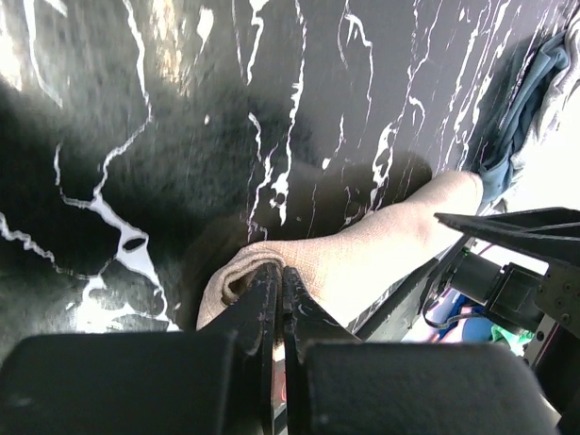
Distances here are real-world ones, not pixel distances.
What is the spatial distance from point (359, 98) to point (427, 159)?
0.14 m

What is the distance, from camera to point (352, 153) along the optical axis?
191 millimetres

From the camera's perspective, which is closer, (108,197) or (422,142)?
(108,197)

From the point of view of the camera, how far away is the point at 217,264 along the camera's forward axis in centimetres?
14.6

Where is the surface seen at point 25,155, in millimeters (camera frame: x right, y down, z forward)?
(-58, -14, 79)

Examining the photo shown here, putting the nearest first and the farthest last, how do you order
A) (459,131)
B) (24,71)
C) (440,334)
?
(24,71), (459,131), (440,334)

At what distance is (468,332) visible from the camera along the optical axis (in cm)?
72.0

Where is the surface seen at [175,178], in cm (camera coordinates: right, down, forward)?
(-3.5, -1.2, 11.3)

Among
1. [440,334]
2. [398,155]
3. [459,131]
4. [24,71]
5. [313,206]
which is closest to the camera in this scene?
[24,71]

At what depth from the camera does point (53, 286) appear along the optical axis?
97 millimetres

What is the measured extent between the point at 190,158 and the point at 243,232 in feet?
0.15

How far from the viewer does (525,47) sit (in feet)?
1.22

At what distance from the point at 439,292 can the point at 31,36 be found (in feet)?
1.87

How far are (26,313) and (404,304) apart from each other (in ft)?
1.37

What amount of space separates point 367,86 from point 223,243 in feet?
0.33

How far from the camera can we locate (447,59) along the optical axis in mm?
234

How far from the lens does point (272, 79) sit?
12.6 cm

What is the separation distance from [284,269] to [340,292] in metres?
0.04

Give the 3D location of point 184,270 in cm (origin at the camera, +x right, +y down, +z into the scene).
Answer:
(-3.9, 1.9, 13.3)

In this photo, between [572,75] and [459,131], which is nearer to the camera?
[459,131]

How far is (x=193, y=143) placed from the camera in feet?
0.37

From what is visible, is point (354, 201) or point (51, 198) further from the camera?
point (354, 201)

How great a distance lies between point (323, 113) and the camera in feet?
0.52
